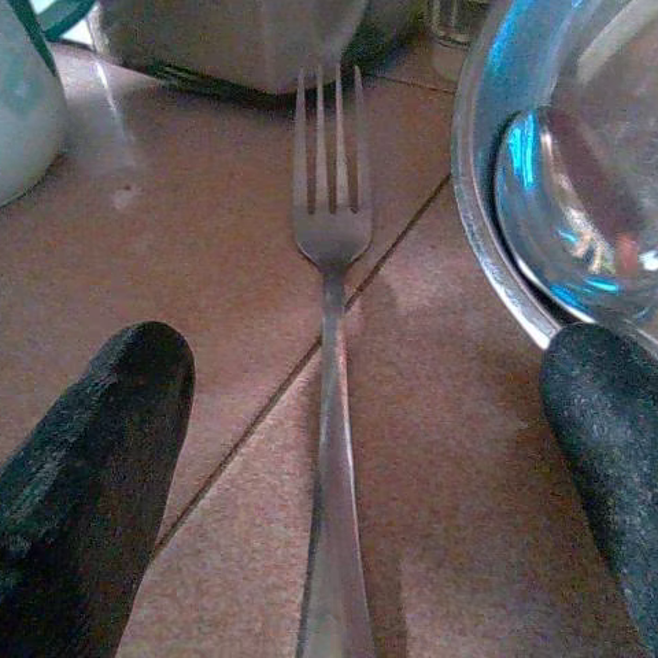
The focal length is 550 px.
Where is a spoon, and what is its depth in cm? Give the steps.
Position in the image: (564, 236)
Edge pixels: (514, 120), (629, 322)
Size in pixels = √((629 − 514)² + (322 − 120)²) = 232 px
Actual size ≈ 5.4 cm
Depth = focal length × actual size / size in pixels = 550 × 5.4 / 232 = 12.8 cm
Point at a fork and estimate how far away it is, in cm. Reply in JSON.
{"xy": [332, 236], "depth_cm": 15.6}
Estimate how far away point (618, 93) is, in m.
0.138
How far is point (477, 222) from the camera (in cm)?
12.8
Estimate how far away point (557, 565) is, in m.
0.096
